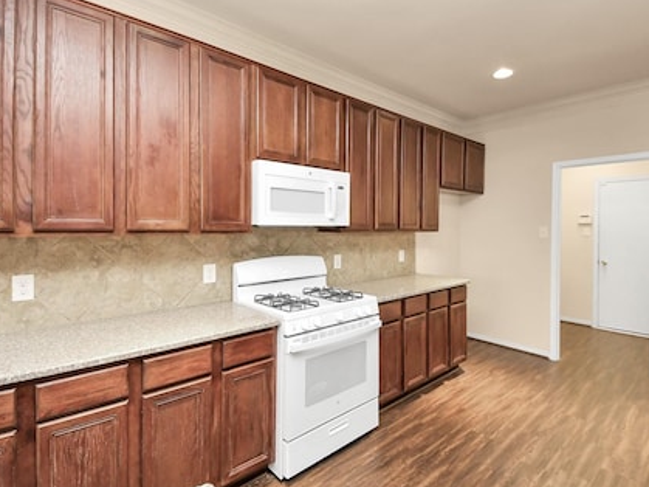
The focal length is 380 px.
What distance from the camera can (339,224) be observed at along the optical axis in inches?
112

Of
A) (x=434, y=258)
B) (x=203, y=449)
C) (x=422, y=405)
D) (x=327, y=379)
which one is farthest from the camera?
(x=434, y=258)

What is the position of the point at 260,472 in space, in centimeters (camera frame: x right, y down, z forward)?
(-35, 131, 230)

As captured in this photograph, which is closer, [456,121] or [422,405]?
[422,405]

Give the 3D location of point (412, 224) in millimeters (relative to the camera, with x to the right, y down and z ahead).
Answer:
(850, -192, 3546)

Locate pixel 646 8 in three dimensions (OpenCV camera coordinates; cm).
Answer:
(194, -142, 209)

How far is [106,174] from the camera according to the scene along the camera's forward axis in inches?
75.5

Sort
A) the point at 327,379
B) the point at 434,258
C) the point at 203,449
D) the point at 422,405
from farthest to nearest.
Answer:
the point at 434,258 > the point at 422,405 > the point at 327,379 > the point at 203,449

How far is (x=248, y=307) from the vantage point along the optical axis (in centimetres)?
249

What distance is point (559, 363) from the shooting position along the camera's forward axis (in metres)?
3.91

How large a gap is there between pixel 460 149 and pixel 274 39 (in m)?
2.34

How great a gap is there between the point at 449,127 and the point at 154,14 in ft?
11.2

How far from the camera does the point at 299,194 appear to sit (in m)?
2.55

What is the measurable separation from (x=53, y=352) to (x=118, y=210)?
26.9 inches

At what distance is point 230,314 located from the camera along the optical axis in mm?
2327

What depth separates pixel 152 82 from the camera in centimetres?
202

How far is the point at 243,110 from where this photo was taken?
7.65 ft

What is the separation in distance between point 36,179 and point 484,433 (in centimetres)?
301

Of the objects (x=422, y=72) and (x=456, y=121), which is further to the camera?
(x=456, y=121)

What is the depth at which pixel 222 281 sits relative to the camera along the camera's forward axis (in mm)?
2649

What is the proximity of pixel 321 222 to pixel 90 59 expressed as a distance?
1548mm

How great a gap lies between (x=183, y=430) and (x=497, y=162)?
13.6ft

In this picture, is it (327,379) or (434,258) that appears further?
(434,258)
